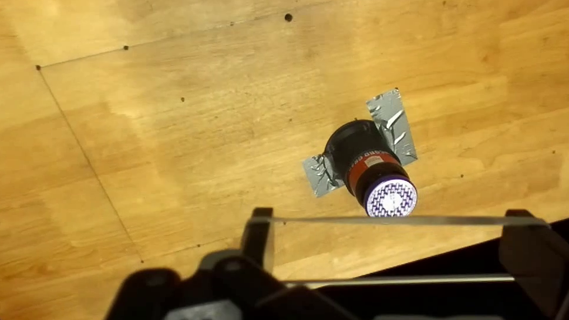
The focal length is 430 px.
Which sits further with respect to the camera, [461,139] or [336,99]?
[461,139]

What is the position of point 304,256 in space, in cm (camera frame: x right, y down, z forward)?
(3.3, 15.9, 70.3)

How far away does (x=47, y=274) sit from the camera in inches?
26.09

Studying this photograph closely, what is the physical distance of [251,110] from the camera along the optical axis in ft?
1.90

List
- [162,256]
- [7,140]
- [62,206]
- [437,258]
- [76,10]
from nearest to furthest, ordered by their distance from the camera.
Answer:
1. [76,10]
2. [7,140]
3. [62,206]
4. [162,256]
5. [437,258]

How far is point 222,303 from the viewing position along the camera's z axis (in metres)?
0.11

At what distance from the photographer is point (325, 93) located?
580 millimetres

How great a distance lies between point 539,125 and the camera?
0.65 metres

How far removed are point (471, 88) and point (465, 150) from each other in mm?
99

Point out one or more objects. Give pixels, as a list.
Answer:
- pale elastic (329, 220)

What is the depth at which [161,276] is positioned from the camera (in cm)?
10.9

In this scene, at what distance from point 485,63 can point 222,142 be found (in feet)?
1.25

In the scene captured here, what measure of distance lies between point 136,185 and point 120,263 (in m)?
0.14

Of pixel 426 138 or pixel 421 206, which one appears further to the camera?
pixel 421 206

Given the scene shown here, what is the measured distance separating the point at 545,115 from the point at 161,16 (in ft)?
1.86

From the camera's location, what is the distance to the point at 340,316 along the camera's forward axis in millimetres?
87

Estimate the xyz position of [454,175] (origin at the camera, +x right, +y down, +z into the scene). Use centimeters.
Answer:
(26.9, 2.5, 67.0)

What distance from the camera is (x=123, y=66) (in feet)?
1.75
